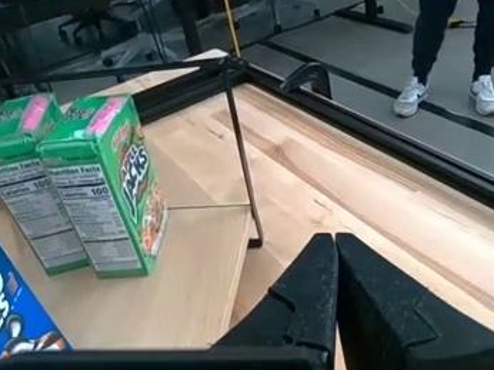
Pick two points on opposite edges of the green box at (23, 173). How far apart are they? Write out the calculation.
Actual span ≈ 12.2 cm
Edges: (10, 100), (39, 258)
Span in pixels = √((39 − 10)² + (258 − 100)²) = 161 px
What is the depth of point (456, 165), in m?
0.472
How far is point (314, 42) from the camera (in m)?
3.204
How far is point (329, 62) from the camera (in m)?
2.884
